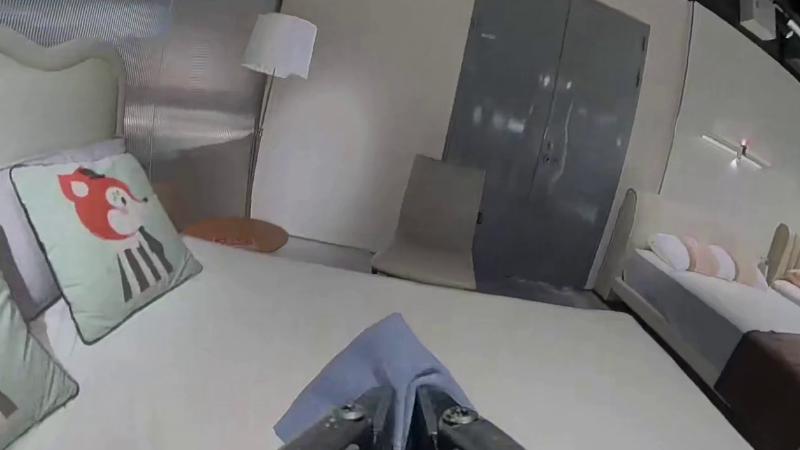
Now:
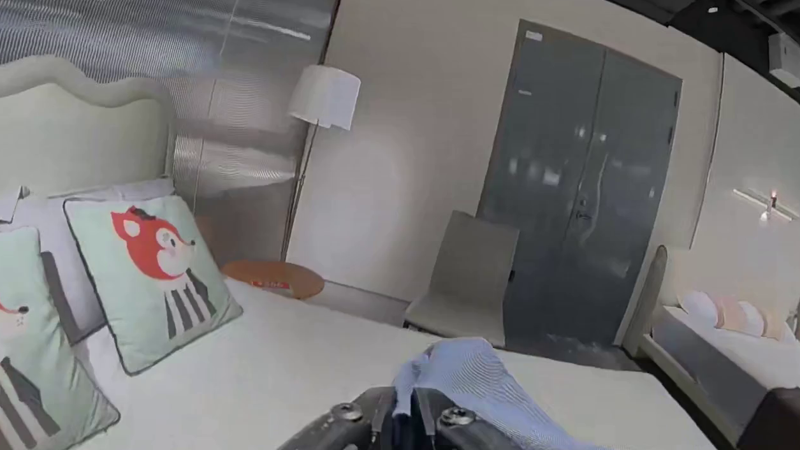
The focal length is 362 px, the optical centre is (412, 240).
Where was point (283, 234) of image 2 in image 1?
[245, 191]
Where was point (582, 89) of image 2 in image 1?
[547, 33]
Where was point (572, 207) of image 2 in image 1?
[538, 152]
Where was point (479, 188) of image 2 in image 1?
[443, 135]
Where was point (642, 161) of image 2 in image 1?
[609, 106]
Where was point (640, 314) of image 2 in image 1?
[612, 257]
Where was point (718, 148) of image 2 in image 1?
[687, 95]
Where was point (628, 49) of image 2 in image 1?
out of view
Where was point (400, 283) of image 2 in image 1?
[365, 232]
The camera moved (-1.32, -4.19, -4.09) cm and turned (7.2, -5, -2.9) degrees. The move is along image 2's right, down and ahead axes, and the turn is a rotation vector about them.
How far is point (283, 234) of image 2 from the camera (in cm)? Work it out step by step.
Match in image 1: (245, 191)
Lens distortion: too large to triangulate
Depth by eye ≈ 256.3 cm
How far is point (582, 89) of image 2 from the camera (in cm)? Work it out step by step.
Match in image 1: (547, 33)
Lens distortion: too large to triangulate
Depth by eye ≈ 240.1 cm
